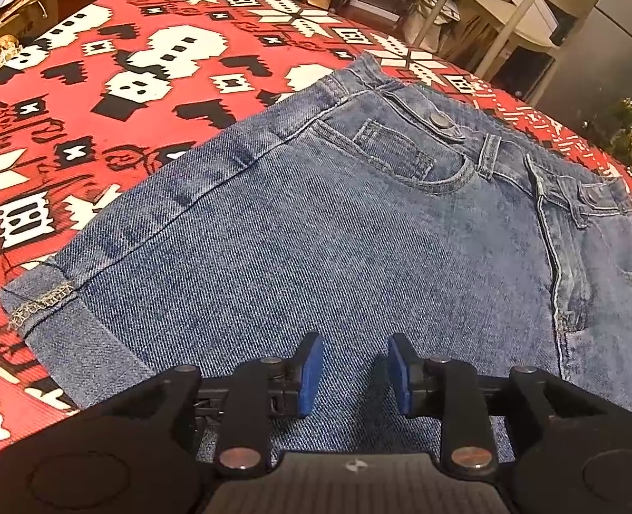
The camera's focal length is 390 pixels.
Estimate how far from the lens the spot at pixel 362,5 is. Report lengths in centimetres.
about 164.9 centimetres
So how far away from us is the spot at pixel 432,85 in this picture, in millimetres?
about 355 millimetres
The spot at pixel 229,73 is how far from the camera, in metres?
about 0.274 metres
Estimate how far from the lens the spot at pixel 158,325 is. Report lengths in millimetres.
about 157 millimetres
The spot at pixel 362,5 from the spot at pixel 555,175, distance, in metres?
about 1.786 metres
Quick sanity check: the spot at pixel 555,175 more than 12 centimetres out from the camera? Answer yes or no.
yes
